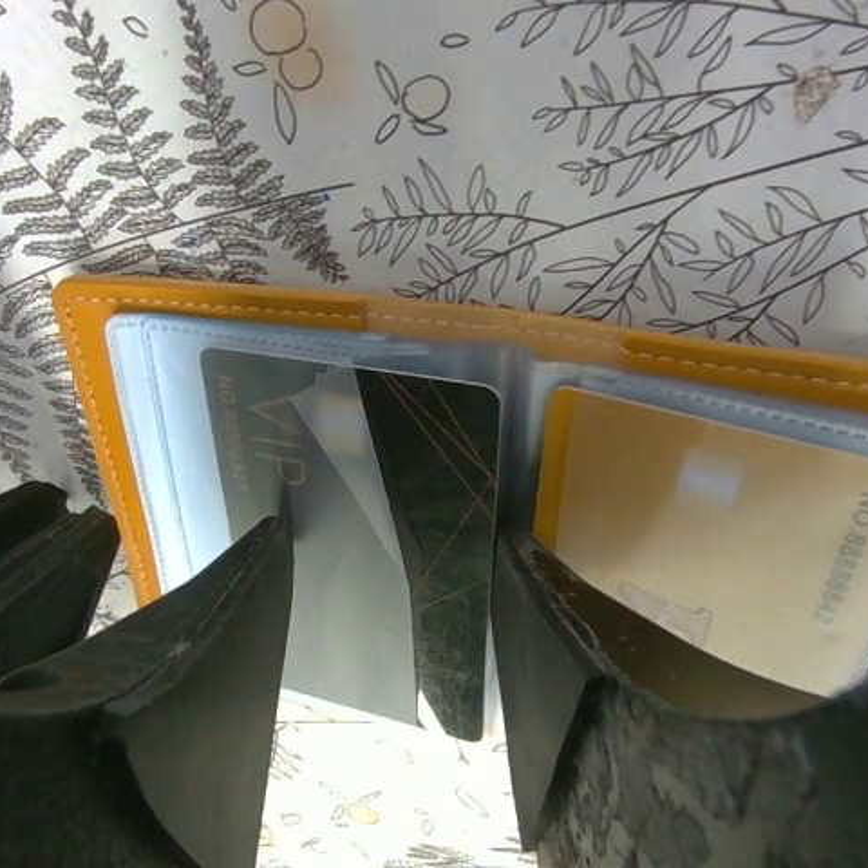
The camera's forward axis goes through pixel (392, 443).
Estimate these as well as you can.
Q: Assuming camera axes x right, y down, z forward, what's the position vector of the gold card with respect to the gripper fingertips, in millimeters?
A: (54, -5, -29)
